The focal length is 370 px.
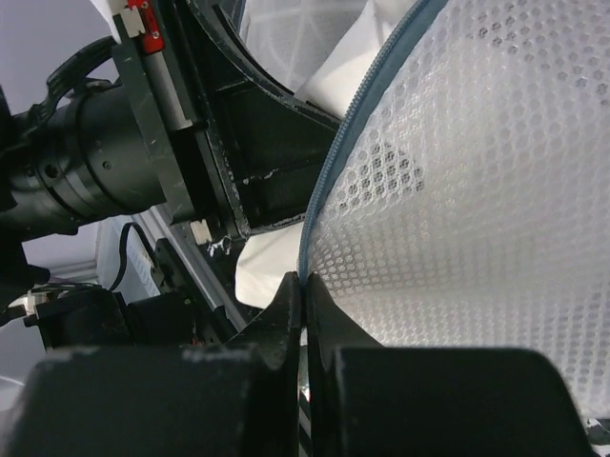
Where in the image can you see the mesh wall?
(477, 190)

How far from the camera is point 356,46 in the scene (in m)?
0.151

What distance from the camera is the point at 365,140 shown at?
0.402 ft

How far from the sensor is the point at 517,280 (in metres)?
0.141

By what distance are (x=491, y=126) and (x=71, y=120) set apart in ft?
0.545

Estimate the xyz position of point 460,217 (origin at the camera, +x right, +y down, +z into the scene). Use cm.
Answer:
(5.5, -0.5, 13.4)

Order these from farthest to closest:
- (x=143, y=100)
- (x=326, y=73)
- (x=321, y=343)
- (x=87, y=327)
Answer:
1. (x=87, y=327)
2. (x=326, y=73)
3. (x=143, y=100)
4. (x=321, y=343)

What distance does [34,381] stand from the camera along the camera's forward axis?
33mm

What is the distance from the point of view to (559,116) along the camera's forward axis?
124 millimetres

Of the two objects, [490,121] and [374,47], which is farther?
[374,47]

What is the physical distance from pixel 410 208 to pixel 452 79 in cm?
4.4

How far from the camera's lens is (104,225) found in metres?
0.627

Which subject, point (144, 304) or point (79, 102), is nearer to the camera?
point (79, 102)

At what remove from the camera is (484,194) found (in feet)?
0.432

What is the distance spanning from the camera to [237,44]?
152 mm

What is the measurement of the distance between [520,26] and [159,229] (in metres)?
0.442

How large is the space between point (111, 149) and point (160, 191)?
2.6cm

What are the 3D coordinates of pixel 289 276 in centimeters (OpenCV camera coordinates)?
(-0.7, 1.6, 13.7)
